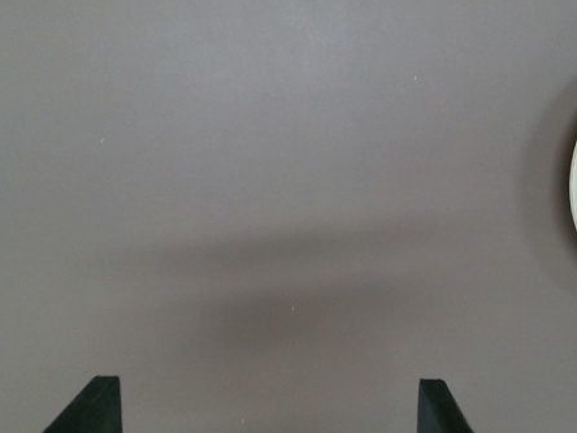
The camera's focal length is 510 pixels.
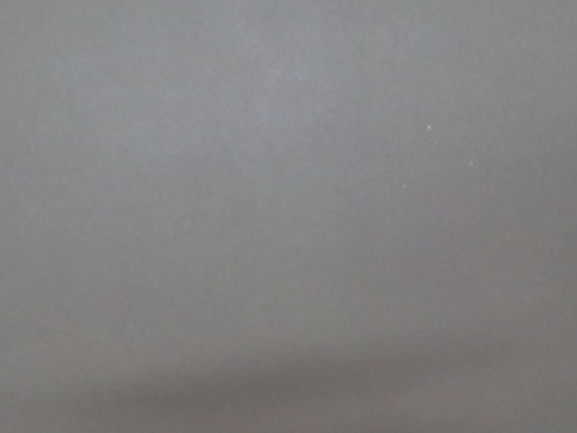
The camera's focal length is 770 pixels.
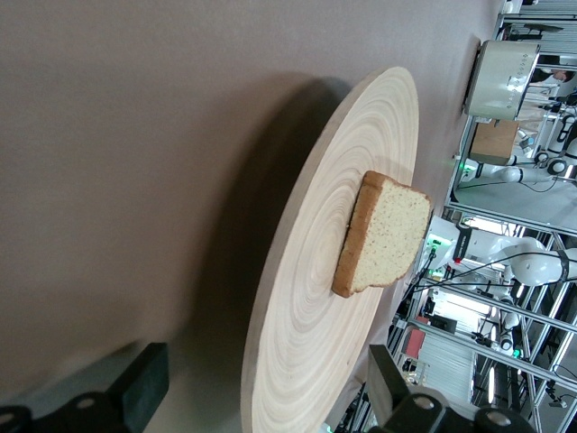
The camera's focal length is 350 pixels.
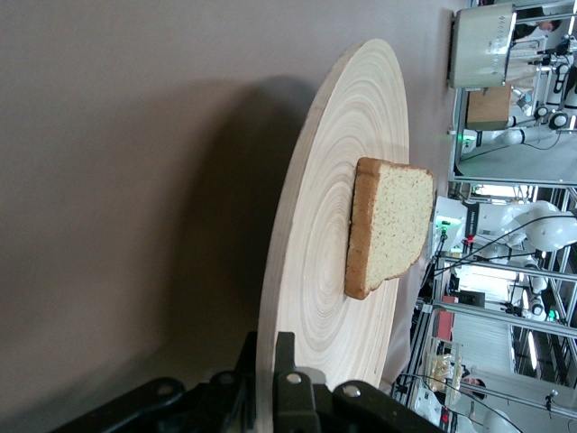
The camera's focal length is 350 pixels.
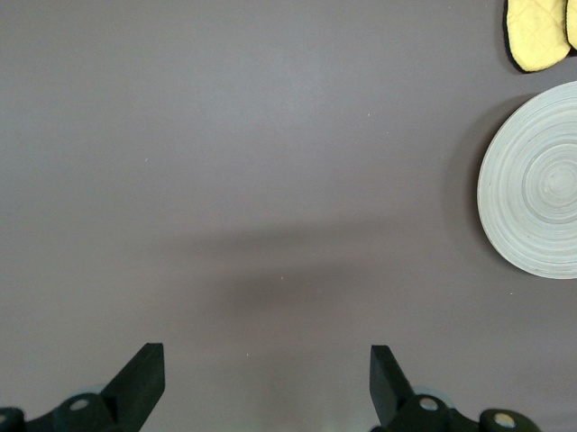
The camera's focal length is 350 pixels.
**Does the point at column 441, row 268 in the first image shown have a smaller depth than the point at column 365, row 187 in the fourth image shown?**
nope

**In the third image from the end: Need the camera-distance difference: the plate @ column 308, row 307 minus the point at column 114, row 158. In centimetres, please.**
15.9 cm

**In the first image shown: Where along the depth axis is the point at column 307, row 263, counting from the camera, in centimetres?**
56.9 cm

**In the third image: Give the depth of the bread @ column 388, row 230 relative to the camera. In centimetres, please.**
32.0 cm

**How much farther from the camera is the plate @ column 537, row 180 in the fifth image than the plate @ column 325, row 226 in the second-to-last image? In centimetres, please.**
29.5 cm

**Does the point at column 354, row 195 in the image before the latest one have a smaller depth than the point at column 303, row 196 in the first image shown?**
yep

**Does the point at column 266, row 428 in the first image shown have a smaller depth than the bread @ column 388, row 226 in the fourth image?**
nope

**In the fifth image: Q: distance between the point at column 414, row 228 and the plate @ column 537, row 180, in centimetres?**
19.7 cm

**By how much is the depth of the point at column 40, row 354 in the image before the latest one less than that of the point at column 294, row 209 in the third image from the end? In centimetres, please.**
4.6 cm

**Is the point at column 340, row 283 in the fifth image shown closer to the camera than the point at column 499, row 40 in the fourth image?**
yep

